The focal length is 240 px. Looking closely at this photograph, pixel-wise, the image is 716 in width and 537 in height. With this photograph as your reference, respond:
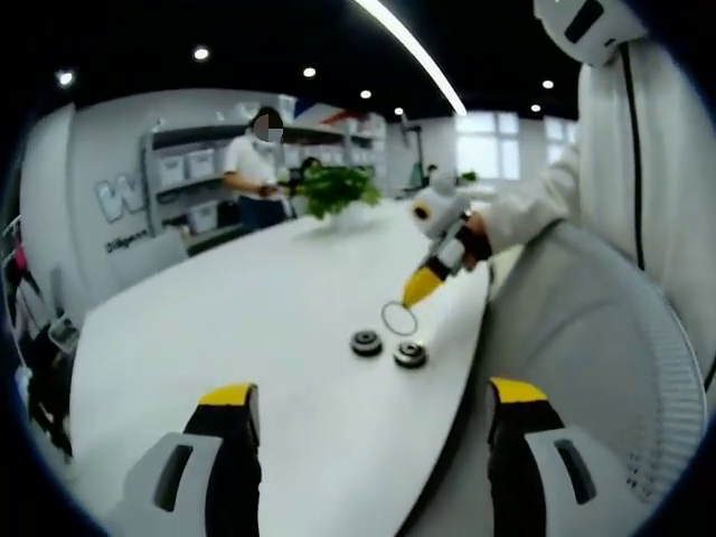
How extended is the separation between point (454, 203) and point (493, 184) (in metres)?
5.074

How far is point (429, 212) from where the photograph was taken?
309 millimetres

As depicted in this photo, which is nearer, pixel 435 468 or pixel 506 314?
pixel 435 468

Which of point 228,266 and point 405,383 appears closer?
point 405,383

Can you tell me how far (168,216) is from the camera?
1821 millimetres

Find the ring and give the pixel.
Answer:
(399, 319)

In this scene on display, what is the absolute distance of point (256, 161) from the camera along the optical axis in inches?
54.36

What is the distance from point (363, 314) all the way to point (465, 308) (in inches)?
7.20

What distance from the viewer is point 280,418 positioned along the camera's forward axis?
217 mm

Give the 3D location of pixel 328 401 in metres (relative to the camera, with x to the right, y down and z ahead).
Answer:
(-0.044, 0.145, 0.243)

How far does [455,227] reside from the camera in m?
0.286

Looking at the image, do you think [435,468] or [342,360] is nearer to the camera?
[435,468]

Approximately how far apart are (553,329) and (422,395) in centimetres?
15.8

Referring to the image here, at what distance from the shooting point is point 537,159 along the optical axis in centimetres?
353.2

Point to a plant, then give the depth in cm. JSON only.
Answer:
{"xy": [337, 190], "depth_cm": 89.0}

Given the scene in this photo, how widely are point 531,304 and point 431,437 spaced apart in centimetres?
19.6

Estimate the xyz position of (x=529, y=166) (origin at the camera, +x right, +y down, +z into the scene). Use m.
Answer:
(3.345, -2.223, 3.681)

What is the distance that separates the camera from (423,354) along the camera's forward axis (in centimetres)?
28.0

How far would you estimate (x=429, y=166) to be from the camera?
487.4cm

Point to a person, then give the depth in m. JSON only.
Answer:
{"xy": [252, 168], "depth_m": 1.375}
